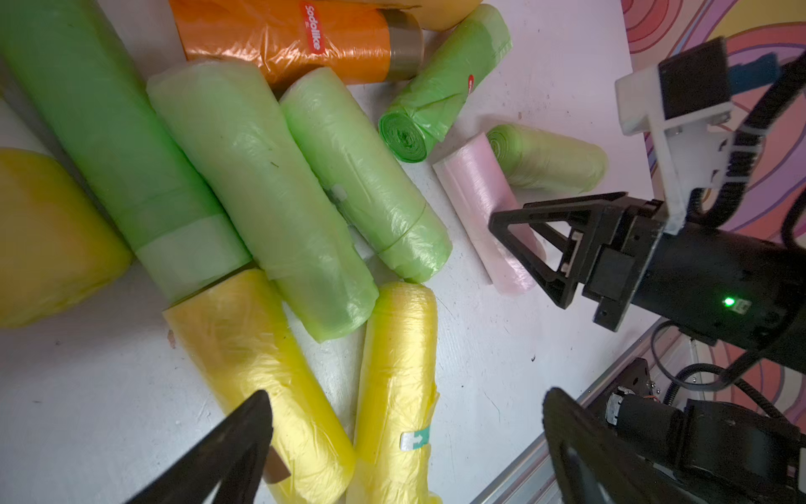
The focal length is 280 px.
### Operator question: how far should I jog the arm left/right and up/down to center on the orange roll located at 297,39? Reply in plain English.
2.4 inches to the left and 4.5 inches up should do it.

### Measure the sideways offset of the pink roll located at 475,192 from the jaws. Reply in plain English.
Best guess: 2.2 inches to the right.

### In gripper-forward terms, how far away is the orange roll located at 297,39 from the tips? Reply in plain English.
Looks like 5.1 inches.

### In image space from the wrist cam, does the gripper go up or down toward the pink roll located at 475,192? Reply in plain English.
The answer is up.

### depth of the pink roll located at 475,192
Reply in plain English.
Roughly 8.7 inches.

